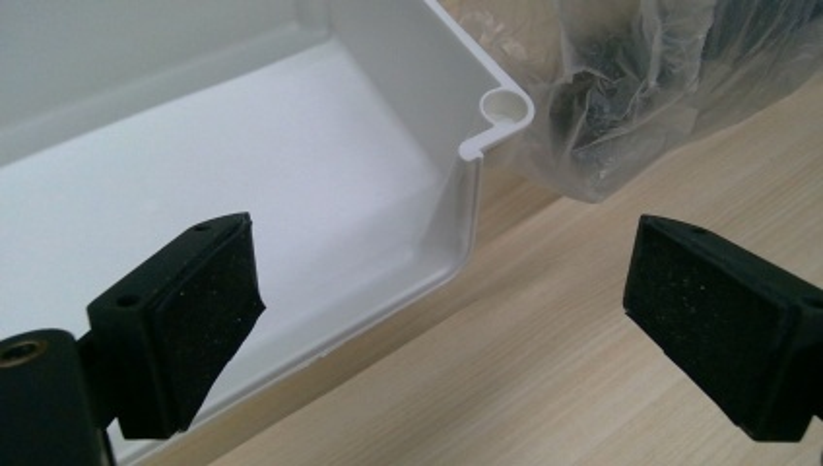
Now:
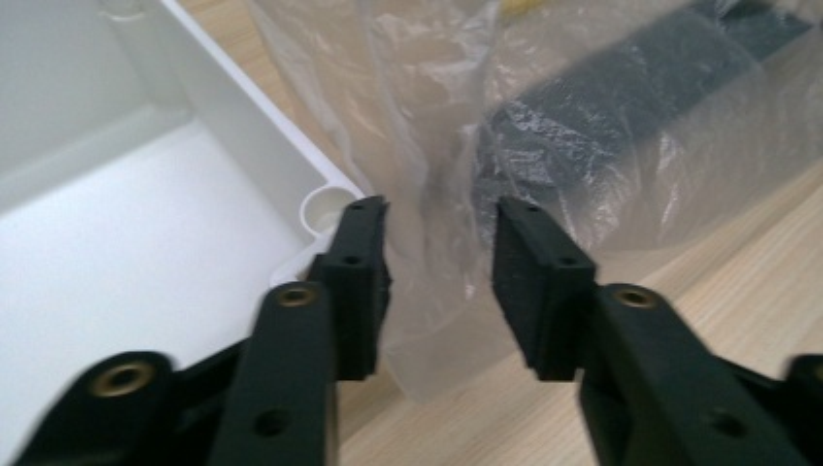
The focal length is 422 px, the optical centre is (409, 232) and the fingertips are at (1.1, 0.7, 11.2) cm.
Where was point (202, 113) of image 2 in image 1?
[342, 33]
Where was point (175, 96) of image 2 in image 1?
[322, 16]
